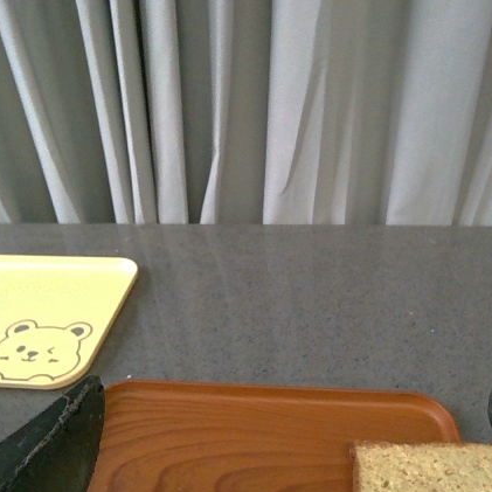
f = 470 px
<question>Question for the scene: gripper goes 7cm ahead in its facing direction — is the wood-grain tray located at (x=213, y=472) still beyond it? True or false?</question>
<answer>true</answer>
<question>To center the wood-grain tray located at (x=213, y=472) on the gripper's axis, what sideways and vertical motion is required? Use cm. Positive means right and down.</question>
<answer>(-4.3, 22.7)</answer>
